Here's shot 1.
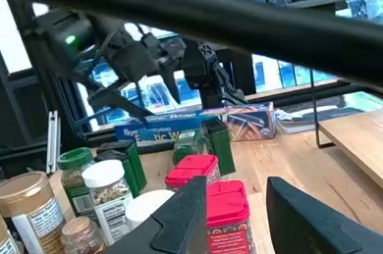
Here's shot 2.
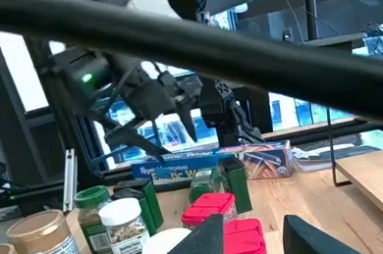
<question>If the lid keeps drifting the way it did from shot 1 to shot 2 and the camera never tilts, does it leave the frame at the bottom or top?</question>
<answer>Bottom</answer>
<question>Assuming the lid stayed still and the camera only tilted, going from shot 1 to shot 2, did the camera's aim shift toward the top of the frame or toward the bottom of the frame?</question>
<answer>Toward the top of the frame</answer>
